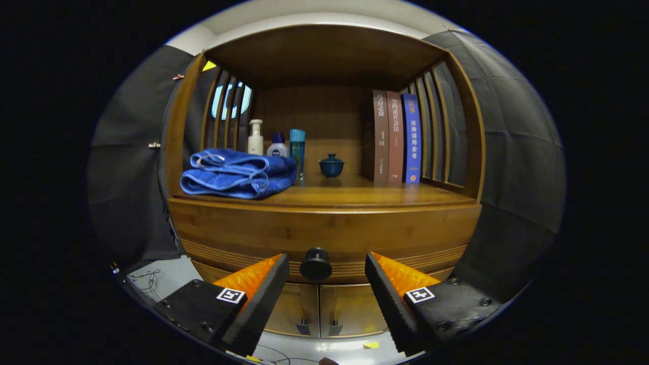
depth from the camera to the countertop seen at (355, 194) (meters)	0.25
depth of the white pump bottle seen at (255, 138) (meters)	0.39
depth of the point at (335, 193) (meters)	0.26
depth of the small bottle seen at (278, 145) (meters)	0.42
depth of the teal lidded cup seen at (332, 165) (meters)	0.42
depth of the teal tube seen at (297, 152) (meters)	0.40
